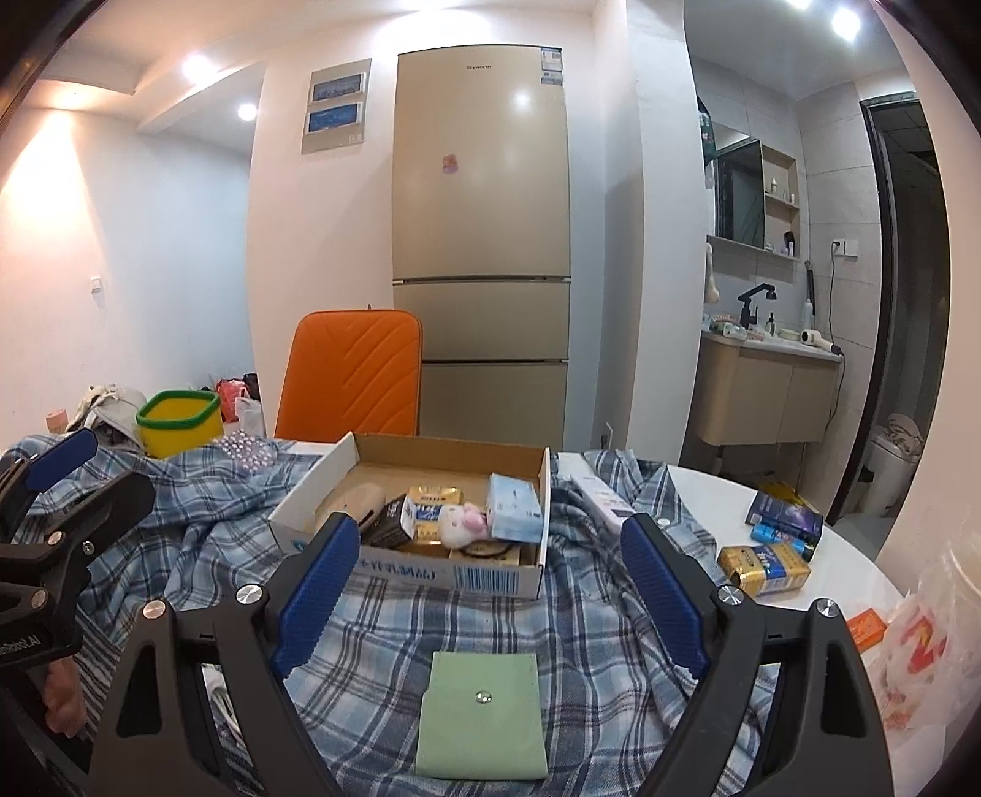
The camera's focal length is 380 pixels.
(1) Making a collage where they overlap and the real depth order is kept, which of the tissue pack or the green snap pouch goes in front?
Solution: the green snap pouch
(2) In a camera frame with z pointing forward, is the z-offset from the tissue pack to the green snap pouch positive or negative?
Solution: negative
